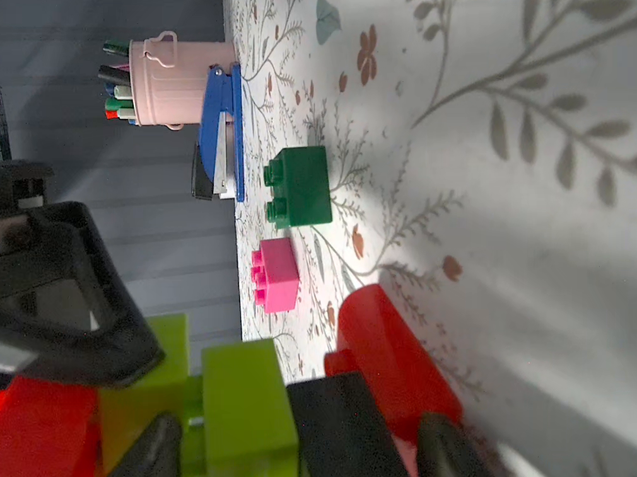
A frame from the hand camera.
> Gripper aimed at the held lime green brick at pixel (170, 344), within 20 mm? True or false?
false
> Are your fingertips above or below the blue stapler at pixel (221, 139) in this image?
below
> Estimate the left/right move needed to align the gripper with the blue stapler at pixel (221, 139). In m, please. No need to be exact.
left 0.10 m
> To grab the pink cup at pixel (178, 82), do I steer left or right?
left
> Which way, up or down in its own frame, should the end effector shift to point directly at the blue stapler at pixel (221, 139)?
down
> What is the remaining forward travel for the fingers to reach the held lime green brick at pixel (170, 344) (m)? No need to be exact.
0.02 m
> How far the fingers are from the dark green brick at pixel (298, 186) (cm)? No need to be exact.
10 cm
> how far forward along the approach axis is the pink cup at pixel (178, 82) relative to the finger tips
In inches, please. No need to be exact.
16 in
